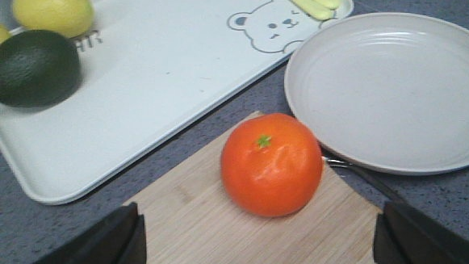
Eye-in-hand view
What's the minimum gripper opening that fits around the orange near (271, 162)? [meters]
about 0.067 m
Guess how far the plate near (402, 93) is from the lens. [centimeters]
about 36.8 cm
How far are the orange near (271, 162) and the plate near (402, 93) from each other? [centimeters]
about 18.1 cm
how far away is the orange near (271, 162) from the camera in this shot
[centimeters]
about 24.9 cm
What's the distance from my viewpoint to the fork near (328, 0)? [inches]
about 18.1 in
